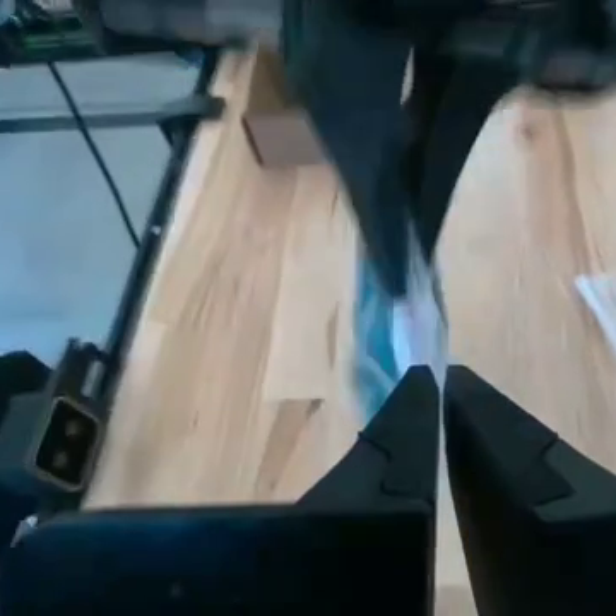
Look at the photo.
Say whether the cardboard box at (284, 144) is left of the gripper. yes
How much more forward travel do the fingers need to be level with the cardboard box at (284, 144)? about 36.1 cm
